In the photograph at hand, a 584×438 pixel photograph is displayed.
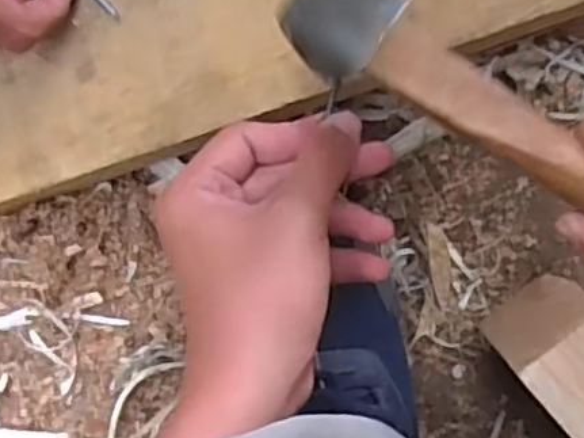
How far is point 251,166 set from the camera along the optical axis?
0.361 metres

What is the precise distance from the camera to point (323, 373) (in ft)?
1.341

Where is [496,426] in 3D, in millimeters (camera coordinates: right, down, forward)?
(120, 121, 478)

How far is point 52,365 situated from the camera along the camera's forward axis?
1.500 ft

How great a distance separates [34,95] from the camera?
382 millimetres

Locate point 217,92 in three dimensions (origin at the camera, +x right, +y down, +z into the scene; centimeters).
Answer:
(-3.3, -5.6, 37.2)

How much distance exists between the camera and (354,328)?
1.385 feet

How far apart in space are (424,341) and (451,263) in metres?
0.048

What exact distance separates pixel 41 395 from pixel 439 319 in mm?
228

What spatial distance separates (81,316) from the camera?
1.469 feet

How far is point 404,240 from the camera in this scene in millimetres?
474

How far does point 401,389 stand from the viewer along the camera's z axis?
43.3cm

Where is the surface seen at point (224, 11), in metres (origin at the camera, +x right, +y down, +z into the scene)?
(-0.030, -0.091, 0.367)

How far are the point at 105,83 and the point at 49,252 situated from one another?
100mm

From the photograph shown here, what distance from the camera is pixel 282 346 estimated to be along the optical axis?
314 mm
